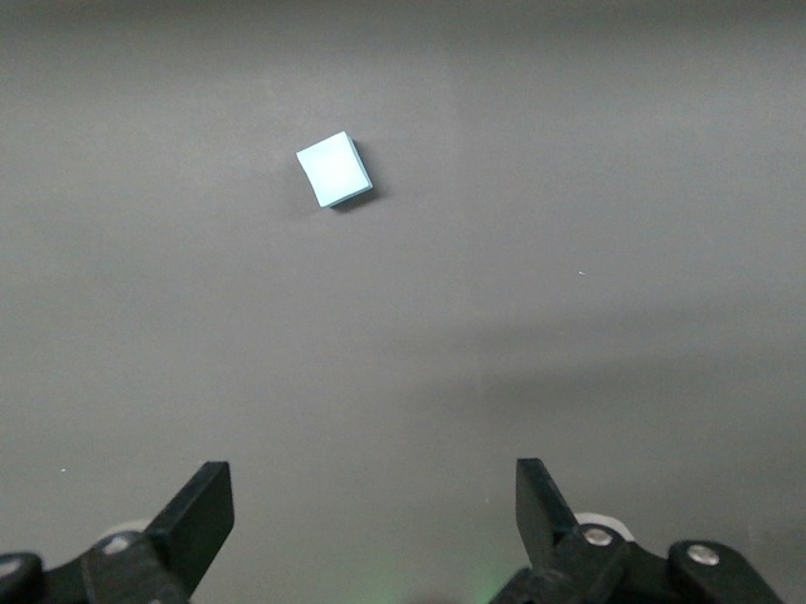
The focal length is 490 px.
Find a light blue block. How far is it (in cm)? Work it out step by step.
Position in the image: (331, 162)
Edge pixels: (321, 141), (348, 198)
Apparent size = sqrt((348 - 321)^2 + (198 - 141)^2) = 63 px
Physical size ≈ 6.6 cm
Depth = focal length * physical size / apparent size = 490 * 6.6 / 63 = 51.3 cm
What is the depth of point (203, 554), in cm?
13.2
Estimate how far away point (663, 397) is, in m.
0.631
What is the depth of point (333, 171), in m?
0.523
